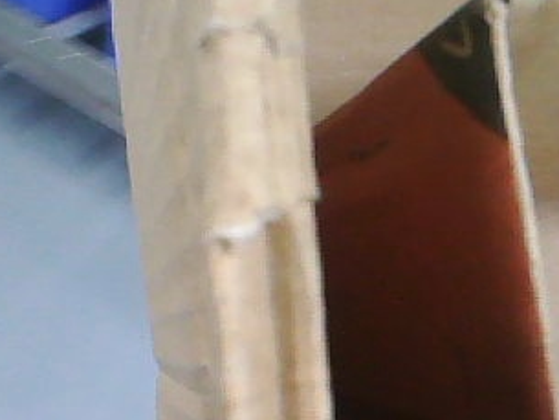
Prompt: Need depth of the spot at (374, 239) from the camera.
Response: Around 145 millimeters.

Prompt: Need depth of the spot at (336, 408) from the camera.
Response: Around 178 millimeters.

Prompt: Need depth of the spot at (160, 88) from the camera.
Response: Around 117 millimeters.

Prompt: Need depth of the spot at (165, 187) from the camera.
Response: Around 128 millimeters.

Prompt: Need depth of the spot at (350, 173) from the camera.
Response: Around 156 millimeters.

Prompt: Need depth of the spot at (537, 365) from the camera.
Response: Around 110 millimeters.

